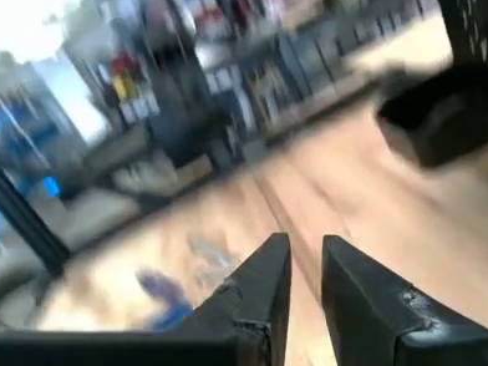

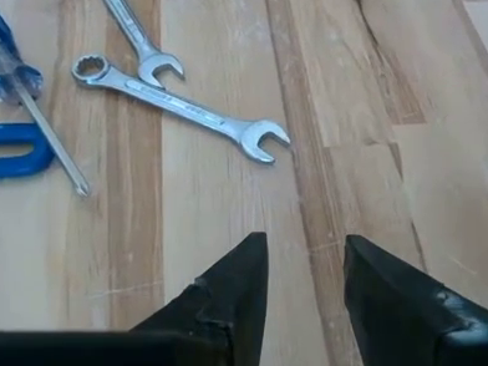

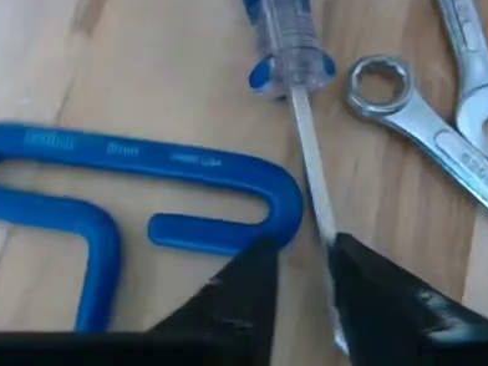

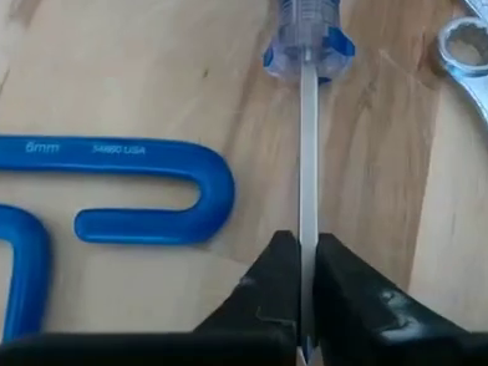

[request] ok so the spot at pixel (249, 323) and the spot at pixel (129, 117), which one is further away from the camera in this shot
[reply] the spot at pixel (129, 117)
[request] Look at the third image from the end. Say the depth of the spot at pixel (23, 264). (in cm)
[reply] That's 18.5 centimetres.
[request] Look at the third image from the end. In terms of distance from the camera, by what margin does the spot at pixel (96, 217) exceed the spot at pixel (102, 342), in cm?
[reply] 16.1 centimetres.
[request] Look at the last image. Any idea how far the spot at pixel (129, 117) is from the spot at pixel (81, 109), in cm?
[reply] I'd say 1.5 centimetres.
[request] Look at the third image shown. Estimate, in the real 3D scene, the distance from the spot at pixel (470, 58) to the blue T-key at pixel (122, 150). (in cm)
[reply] It comes to 10.9 centimetres.
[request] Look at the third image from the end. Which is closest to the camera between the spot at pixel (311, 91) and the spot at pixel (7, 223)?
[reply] Looks like the spot at pixel (7, 223).
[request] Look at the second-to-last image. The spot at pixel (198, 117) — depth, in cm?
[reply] It's 12.6 centimetres away.
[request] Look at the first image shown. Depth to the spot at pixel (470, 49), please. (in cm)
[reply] Roughly 37.2 centimetres.
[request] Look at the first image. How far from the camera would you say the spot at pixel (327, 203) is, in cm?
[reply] 44.4 centimetres or so.
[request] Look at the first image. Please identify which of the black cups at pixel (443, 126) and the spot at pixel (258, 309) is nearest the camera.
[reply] The spot at pixel (258, 309) is nearer the lens.
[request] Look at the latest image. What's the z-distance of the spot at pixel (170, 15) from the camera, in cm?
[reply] About 13.0 centimetres.
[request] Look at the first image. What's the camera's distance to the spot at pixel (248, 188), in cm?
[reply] About 58.2 centimetres from the camera.
